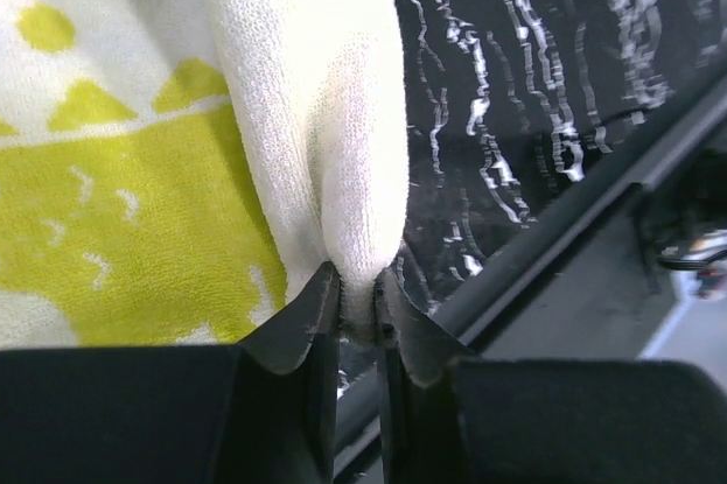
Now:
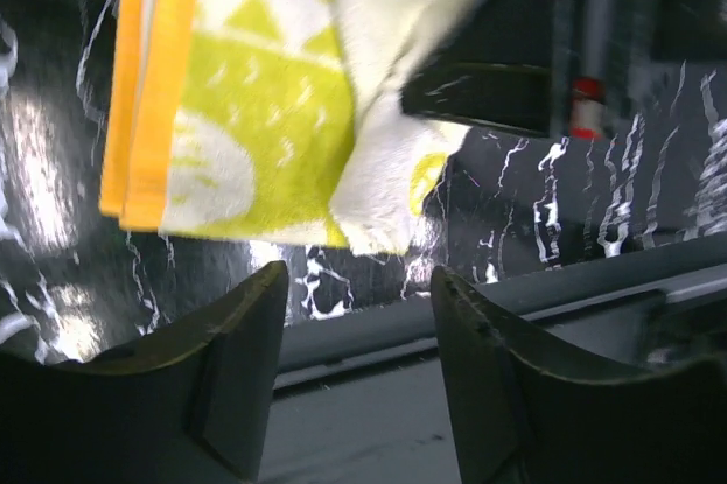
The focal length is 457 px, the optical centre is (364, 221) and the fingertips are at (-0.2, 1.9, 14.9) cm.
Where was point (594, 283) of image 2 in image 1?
[570, 210]
